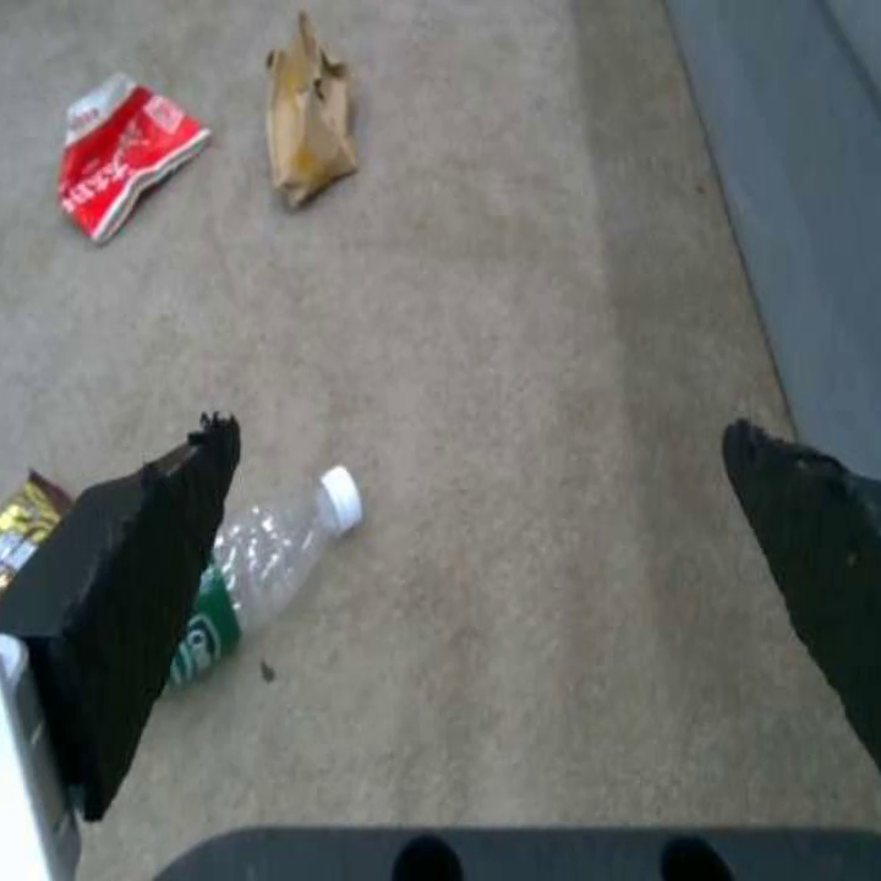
**Question:** The red-and-white packet, length end to end?
A: 14.6 cm
B: 38.6 cm
C: 23.8 cm
**Answer:** A: 14.6 cm

**Question:** Estimate the true distance between the red-and-white packet at x=130, y=136 and the tan wrapper at x=310, y=144.
A: 44.9 cm
B: 21.4 cm
C: 94.3 cm
**Answer:** B: 21.4 cm

